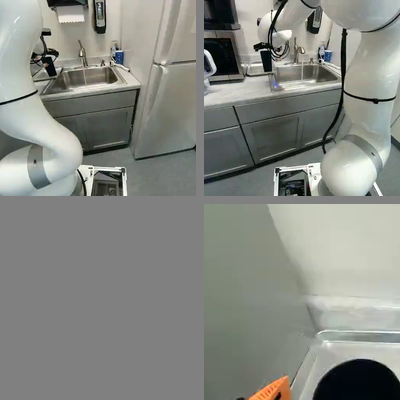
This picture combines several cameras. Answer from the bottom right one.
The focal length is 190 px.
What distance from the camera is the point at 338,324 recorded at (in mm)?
443

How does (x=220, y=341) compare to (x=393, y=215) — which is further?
(x=393, y=215)

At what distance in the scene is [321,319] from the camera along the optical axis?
462mm

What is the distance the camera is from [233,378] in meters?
0.253

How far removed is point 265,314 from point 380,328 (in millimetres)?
243

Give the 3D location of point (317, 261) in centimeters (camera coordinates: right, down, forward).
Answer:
(3.5, -8.2, 41.1)

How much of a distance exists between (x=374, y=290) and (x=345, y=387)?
0.245 metres

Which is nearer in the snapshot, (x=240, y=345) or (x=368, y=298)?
(x=240, y=345)

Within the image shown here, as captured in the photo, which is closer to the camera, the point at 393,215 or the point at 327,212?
the point at 393,215

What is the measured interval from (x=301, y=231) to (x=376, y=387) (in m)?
0.310

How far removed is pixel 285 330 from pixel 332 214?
21.3 cm

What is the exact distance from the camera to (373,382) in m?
0.193

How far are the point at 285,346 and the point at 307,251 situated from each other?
0.635ft

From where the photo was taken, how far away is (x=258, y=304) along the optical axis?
0.295 m

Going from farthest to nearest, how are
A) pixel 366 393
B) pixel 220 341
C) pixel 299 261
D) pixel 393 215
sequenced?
pixel 299 261 > pixel 393 215 > pixel 220 341 > pixel 366 393

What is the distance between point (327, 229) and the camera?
1.190 feet

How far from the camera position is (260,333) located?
0.296 meters

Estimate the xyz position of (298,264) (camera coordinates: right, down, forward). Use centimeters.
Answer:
(-0.4, -7.8, 43.8)

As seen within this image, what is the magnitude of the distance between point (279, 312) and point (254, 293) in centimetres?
6.0

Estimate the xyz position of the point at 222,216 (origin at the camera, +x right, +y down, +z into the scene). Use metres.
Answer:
(-0.080, -0.088, 0.254)

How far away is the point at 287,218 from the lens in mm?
389

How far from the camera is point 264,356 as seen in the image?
11.87 inches

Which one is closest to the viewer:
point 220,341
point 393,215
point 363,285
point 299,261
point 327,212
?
point 220,341
